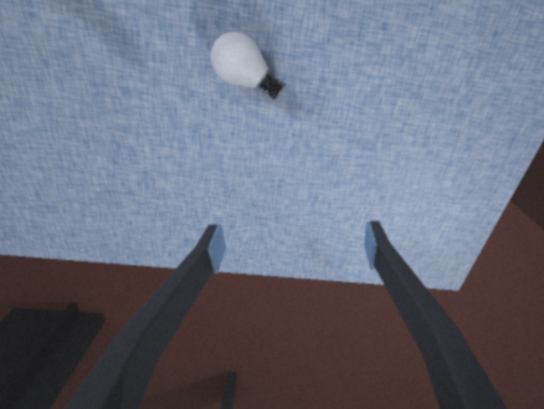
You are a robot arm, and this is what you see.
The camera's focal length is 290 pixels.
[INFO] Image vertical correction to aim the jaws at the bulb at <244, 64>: up
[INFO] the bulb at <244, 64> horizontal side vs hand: left
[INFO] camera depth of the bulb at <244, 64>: 19.4 cm
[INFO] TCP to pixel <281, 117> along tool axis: 10.0 cm
